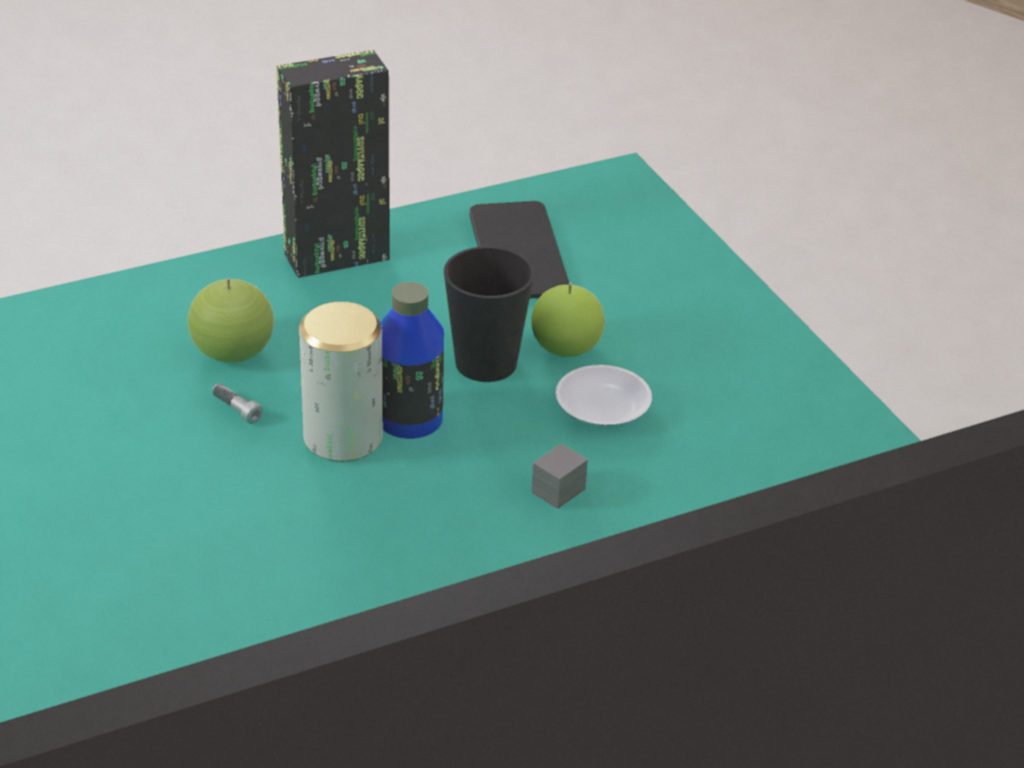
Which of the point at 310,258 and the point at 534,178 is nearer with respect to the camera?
the point at 310,258

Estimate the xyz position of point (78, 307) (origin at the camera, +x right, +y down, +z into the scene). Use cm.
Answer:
(-39.6, -7.0, 183.7)

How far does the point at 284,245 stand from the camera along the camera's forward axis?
1905 millimetres

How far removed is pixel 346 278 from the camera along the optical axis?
1.89 metres

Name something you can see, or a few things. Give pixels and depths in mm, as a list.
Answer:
- block [559, 476]: 1622 mm
- can [341, 381]: 1620 mm

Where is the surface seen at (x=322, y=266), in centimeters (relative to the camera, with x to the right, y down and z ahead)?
(-17.8, -11.0, 188.7)

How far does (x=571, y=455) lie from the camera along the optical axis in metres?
1.64

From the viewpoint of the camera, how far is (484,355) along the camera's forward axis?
1746 mm

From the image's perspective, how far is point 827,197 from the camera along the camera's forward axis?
3596 mm

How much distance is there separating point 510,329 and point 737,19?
253.4 centimetres

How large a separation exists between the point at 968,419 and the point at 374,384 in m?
1.68

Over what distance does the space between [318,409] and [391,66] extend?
2366 millimetres

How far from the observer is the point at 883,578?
866 mm

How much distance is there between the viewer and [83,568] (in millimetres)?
1565

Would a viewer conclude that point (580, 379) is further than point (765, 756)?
Yes

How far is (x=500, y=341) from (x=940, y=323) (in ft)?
5.65

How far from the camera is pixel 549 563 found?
31.00 inches

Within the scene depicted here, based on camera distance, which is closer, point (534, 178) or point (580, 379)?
point (580, 379)
